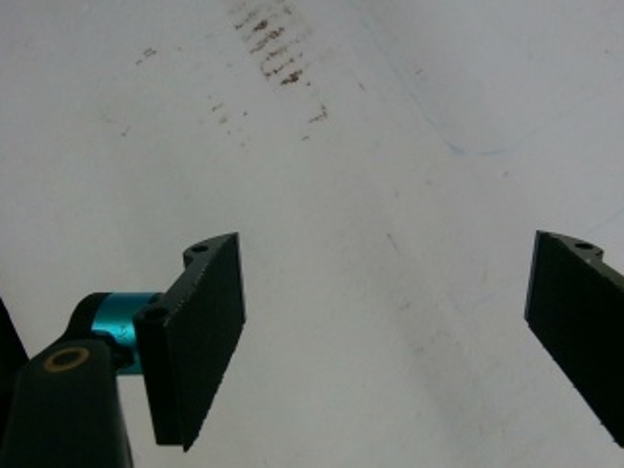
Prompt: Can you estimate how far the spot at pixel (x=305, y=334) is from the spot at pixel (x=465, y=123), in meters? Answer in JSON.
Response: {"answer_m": 0.170}

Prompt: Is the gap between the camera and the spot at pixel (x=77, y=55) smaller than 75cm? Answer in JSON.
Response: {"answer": true}

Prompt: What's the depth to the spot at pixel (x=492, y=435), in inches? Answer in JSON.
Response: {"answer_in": 9.6}

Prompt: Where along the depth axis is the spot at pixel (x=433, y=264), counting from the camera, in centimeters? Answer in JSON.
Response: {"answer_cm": 26.1}

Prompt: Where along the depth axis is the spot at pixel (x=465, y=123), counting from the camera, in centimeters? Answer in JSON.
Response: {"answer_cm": 27.0}

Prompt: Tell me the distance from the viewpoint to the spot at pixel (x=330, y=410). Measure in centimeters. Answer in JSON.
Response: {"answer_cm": 25.7}

